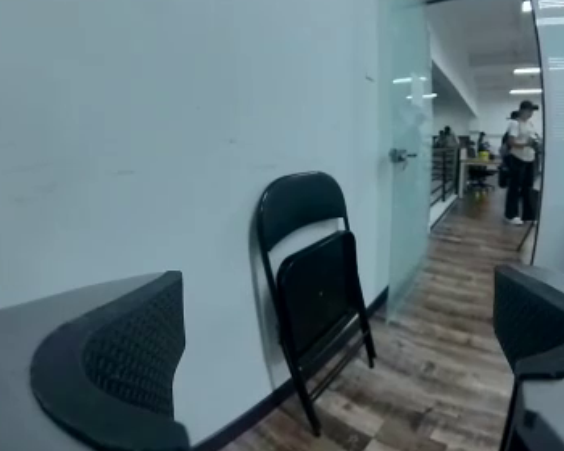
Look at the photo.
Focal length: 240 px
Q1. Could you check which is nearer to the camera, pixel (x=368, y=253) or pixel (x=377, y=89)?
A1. Pixel (x=377, y=89).

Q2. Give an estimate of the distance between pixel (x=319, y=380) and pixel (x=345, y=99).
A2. 1.307 meters.

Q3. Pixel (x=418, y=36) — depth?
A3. 1.185 meters.

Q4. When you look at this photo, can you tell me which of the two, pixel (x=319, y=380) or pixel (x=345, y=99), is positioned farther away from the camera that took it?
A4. Pixel (x=319, y=380).

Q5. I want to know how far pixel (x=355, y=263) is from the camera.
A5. 1.011 meters.

